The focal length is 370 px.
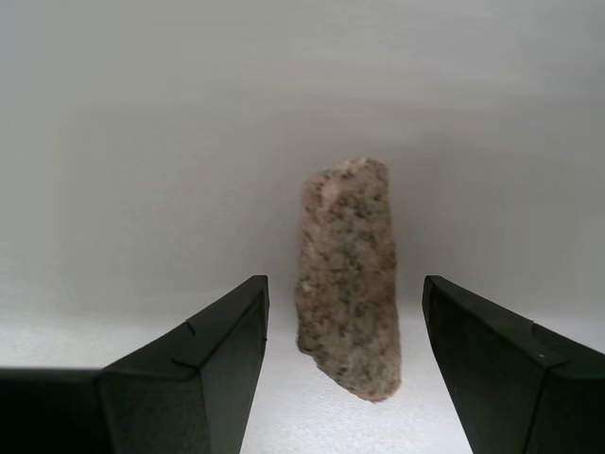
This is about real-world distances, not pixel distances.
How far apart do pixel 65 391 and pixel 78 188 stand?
0.109 meters

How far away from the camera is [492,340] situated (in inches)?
2.81

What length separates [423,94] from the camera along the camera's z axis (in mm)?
129

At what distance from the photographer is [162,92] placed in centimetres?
12.6

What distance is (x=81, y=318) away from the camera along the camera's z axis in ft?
0.410

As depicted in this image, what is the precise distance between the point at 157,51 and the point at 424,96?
9.3 centimetres

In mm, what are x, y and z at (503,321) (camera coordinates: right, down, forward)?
(39, 18, 75)

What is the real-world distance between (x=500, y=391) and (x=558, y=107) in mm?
107

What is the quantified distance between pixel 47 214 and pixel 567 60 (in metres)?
0.186

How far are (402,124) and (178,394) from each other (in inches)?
4.32

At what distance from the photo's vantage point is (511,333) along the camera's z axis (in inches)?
2.72

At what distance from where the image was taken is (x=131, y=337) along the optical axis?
0.411ft

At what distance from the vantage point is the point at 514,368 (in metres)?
0.065

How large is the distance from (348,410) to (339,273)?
0.063 meters

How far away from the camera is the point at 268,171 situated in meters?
0.127

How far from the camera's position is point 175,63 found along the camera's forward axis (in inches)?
4.96

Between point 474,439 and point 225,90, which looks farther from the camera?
point 225,90

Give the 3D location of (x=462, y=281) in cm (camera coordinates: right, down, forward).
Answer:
(5.3, 1.8, 12.9)

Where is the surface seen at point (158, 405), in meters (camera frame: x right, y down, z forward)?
(-0.019, 0.022, 0.046)

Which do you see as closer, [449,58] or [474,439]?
[474,439]

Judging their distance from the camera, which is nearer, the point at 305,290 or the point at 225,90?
the point at 305,290
